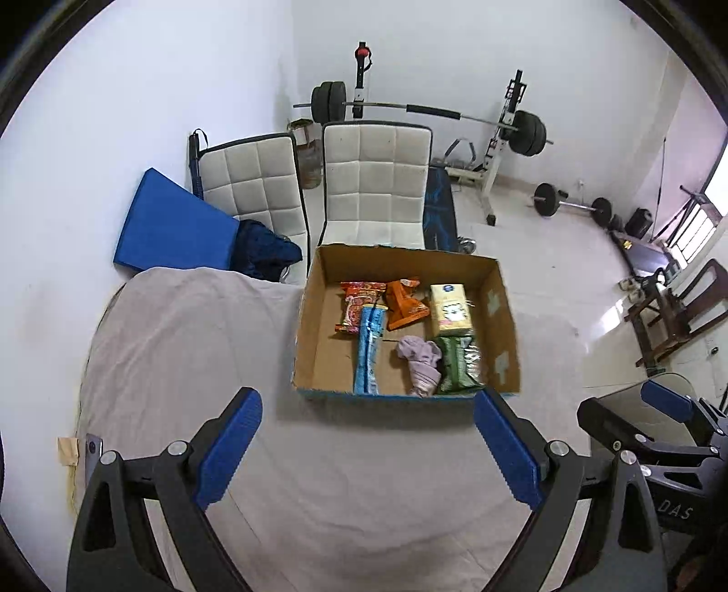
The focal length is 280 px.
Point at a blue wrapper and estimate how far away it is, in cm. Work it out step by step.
Location: (372, 315)
Opposite edges: (365, 394), (374, 305)
Span in pixels = sqrt((374 - 365)**2 + (394 - 305)**2) = 89 px
Actual span ~ 14.8 cm
Distance from the camera = focal length * actual span / span in pixels = 280 * 14.8 / 89 = 46.6 cm
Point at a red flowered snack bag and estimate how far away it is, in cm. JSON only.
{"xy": [357, 293], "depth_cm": 51.3}
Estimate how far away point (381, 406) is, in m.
0.445
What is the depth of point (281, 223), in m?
1.023
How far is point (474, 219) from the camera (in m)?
1.782
